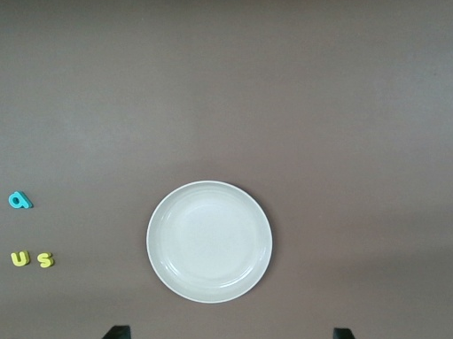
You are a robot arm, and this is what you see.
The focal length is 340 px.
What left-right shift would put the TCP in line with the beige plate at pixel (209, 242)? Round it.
6 centimeters left.
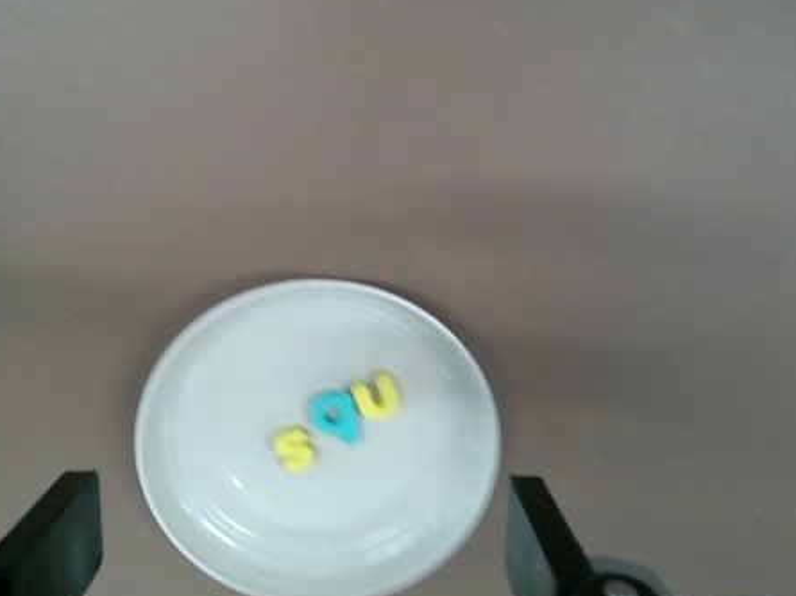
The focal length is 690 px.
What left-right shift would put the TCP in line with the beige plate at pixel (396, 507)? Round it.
4 centimeters right.
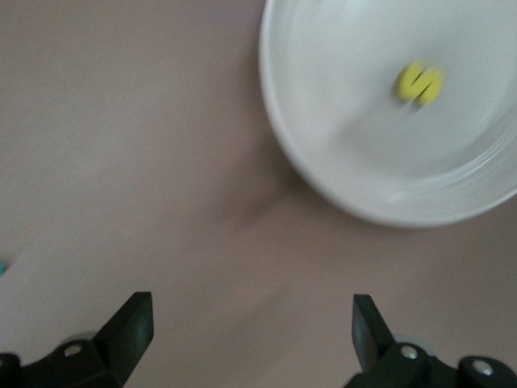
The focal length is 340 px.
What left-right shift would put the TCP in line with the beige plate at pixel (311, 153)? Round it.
3 centimeters right.
